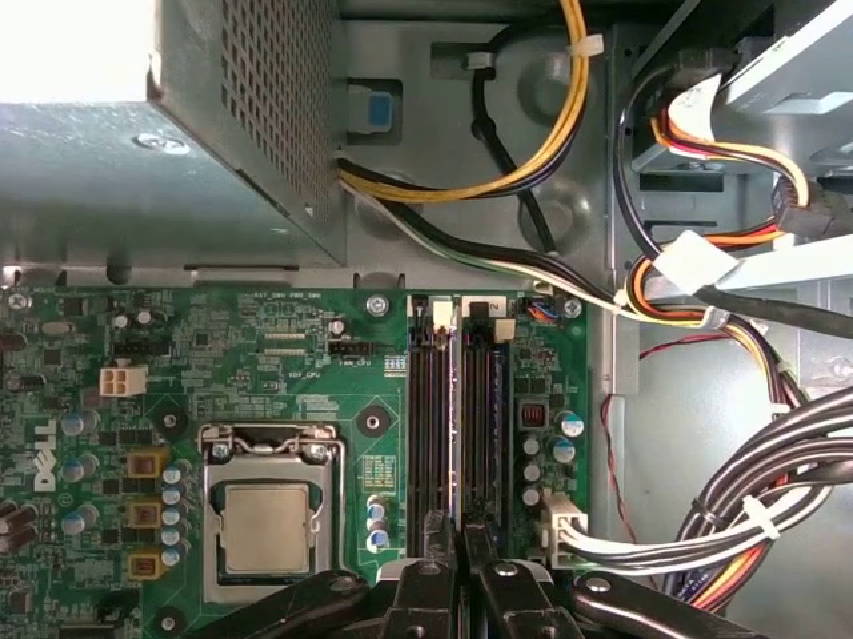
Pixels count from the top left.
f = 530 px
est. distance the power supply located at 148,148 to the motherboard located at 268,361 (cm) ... 13.4
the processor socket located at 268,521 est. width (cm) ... 3.2
